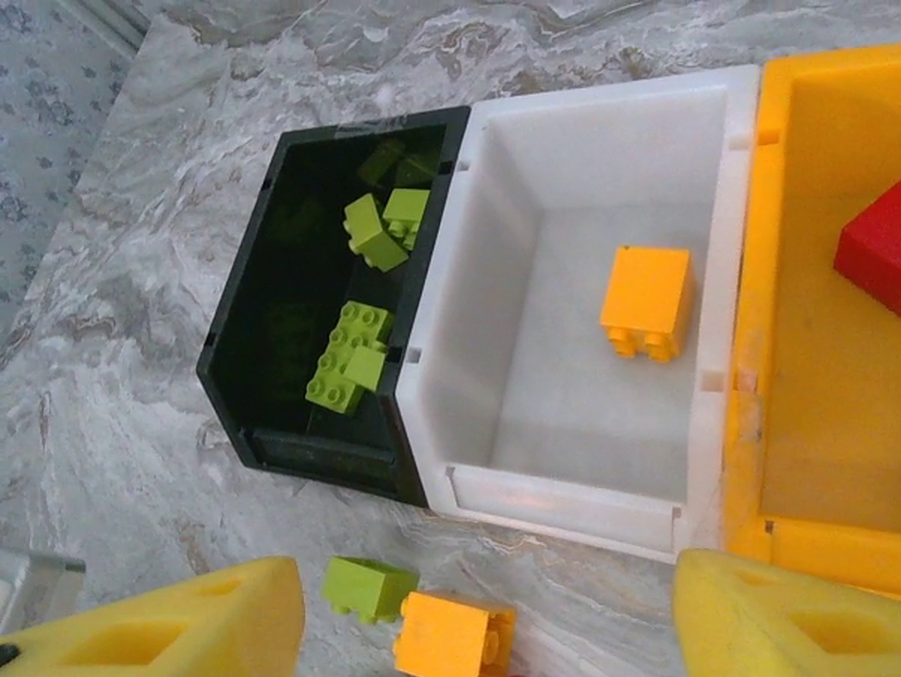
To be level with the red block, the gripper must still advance 14.0 cm.
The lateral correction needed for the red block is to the right.
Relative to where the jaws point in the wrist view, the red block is 1.9 cm up.
